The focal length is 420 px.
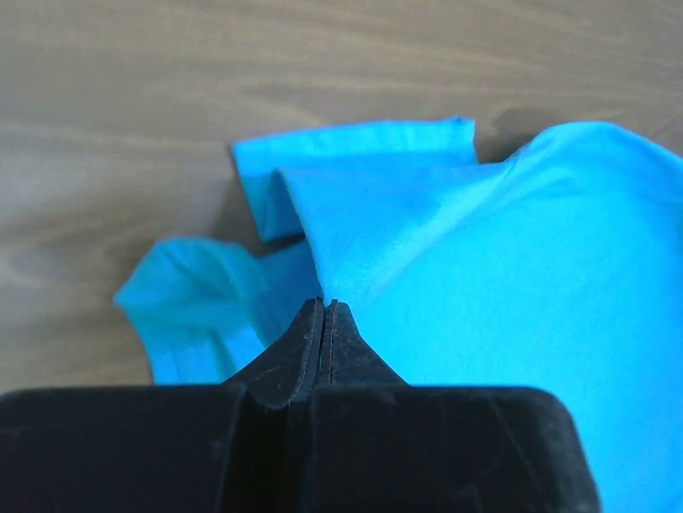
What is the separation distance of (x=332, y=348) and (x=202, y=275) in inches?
4.59

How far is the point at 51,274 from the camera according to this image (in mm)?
173

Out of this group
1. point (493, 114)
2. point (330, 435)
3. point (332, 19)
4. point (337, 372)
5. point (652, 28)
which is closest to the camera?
point (330, 435)

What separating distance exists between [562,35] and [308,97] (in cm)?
25.7

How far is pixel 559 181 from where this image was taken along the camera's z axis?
0.35m

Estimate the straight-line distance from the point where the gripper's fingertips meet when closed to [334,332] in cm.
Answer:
4.2

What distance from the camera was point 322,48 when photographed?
0.763ft

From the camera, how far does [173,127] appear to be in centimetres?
19.4

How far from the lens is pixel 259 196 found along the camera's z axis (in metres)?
0.22

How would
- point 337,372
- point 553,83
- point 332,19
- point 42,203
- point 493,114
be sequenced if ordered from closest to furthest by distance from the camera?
1. point 337,372
2. point 42,203
3. point 332,19
4. point 493,114
5. point 553,83

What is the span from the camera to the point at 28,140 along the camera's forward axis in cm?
16.6

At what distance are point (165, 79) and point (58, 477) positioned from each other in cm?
20.0

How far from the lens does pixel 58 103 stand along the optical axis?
17.0cm

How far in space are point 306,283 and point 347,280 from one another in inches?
1.87

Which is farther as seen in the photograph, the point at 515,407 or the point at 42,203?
the point at 42,203

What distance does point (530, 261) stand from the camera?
342 mm

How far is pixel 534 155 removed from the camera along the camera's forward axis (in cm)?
31.3

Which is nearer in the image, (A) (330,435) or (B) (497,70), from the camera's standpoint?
(A) (330,435)

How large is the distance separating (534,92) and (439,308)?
0.19 meters

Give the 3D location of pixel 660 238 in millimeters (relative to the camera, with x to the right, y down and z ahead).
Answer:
(324, -24, 424)

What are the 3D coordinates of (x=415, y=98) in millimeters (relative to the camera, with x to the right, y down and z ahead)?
(46, -106, 269)

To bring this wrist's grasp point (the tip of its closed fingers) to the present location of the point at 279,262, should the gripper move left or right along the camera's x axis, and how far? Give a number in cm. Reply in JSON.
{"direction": "left", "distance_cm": 2.8}

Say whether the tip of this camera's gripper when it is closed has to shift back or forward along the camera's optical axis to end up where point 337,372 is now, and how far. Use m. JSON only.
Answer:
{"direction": "back", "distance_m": 0.067}

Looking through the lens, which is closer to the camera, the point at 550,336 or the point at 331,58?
the point at 331,58

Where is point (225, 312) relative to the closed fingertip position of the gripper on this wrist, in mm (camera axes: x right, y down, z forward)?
(-50, 7, 48)

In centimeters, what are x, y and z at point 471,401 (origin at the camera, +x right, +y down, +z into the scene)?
(1.0, 1.1, 3.3)

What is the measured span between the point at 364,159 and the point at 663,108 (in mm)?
409
